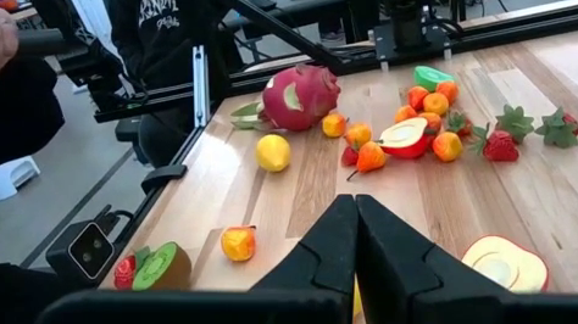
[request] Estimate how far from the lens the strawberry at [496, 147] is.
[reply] About 0.397 meters.
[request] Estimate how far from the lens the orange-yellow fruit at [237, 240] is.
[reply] About 0.359 meters.
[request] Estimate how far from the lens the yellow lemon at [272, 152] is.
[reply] About 0.470 meters.
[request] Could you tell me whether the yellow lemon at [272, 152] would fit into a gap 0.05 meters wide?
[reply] Yes.
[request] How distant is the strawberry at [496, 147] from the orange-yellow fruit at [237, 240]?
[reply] About 0.269 meters.
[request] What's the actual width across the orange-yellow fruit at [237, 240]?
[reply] About 0.031 meters.
